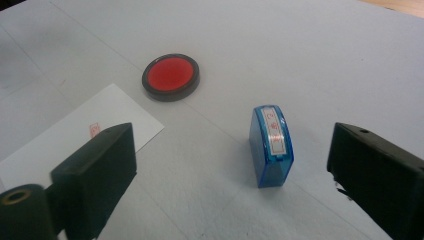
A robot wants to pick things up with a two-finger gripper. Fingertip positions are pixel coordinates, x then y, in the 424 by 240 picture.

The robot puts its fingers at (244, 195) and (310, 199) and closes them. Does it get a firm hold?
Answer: No

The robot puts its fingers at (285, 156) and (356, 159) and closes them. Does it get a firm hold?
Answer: No

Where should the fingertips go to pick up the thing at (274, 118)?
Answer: [[242, 151], [296, 147]]

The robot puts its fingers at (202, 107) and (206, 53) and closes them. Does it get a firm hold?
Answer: No

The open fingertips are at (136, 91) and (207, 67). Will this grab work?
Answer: Yes

